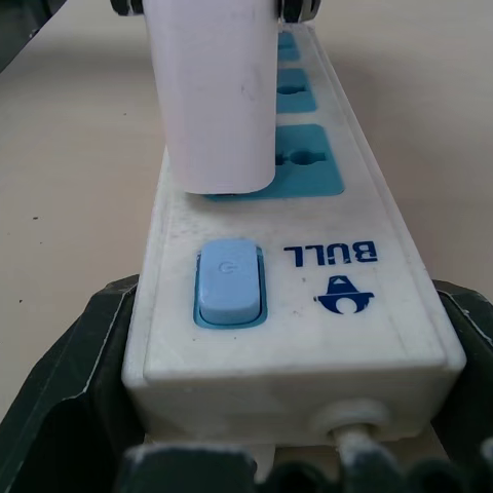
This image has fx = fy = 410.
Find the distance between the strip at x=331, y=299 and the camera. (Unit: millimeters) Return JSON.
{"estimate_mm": 71}
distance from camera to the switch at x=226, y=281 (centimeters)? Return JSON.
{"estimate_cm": 7.1}
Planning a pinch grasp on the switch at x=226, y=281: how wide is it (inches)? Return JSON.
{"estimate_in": 0.5}
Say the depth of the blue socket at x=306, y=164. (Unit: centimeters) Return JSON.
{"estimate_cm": 10.6}
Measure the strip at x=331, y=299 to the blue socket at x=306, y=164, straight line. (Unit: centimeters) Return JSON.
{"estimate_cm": 4.7}
